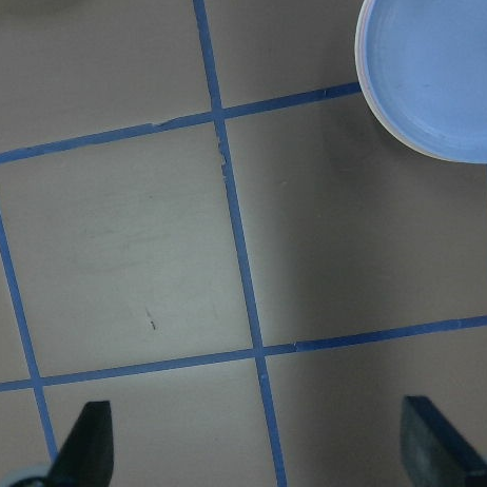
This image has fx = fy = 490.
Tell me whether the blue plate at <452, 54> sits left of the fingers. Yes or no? No.
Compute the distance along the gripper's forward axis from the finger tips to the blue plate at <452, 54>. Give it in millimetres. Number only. 291
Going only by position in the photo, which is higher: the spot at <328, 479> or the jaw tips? The jaw tips.
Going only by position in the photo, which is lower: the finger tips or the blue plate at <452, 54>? The finger tips.
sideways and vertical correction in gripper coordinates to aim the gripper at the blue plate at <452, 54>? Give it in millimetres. 193 to the right, then 185 up
